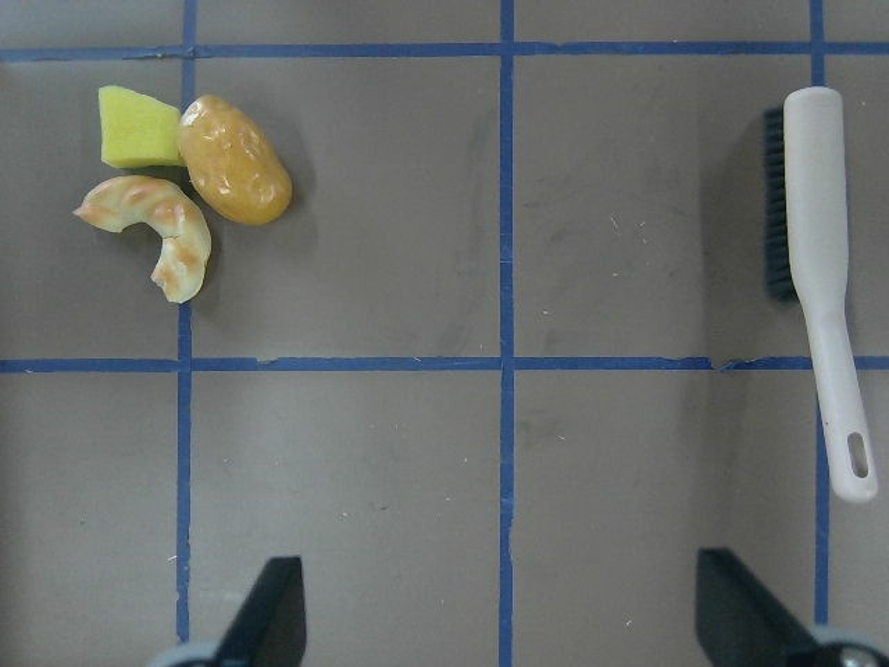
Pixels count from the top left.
I'm wondering whether the handle @ [848, 438] is less wide than 1 centimeter. Return a boolean. -> false
The handle @ [848, 438]: how long? Tell me briefly. -> Maybe 12.2 centimeters.
